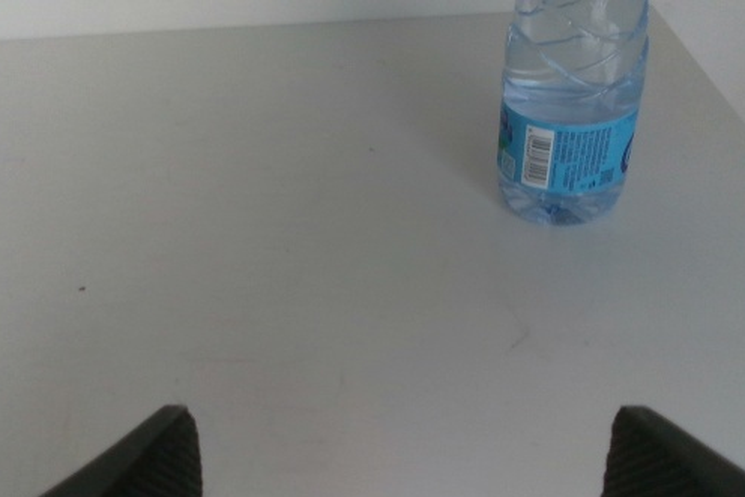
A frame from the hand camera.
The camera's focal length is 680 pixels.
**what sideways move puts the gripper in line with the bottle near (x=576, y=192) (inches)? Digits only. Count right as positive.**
3.7

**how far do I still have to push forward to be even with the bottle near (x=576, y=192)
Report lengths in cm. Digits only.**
22.3

